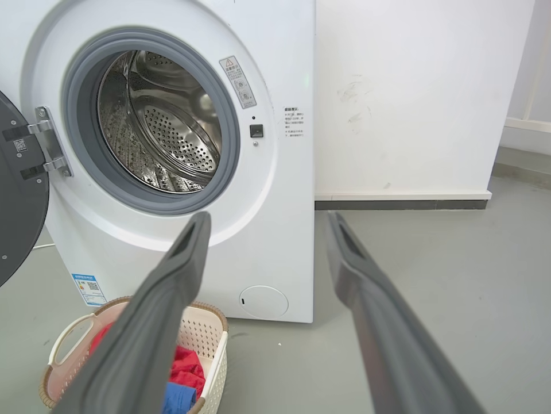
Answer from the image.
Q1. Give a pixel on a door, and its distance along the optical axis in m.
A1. [14, 207], 0.482 m

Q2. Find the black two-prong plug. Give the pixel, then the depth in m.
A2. I can't answer that: there isn't a black two-prong plug in the photo.

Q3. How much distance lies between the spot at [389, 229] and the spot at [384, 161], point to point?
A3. My estimate is 0.249 m.

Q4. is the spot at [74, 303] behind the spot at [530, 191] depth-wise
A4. No

